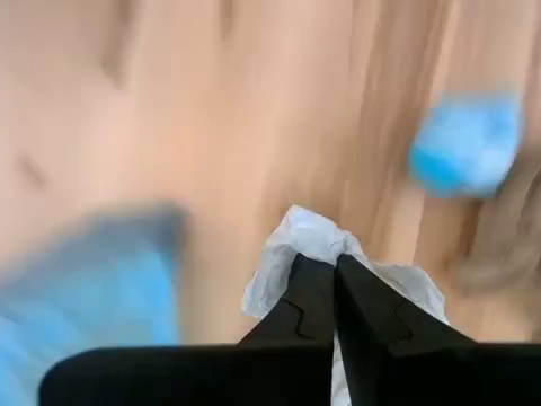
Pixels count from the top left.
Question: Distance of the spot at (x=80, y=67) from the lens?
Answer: 22.0 cm from the camera.

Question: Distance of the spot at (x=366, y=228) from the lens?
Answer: 20.2 cm from the camera.

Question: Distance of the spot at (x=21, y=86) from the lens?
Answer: 22.2 cm from the camera.

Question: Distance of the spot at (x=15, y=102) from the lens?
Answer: 22.1 cm from the camera.

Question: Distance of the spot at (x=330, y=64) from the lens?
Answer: 20.9 cm from the camera.

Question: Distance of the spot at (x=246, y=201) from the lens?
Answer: 20.8 cm from the camera.

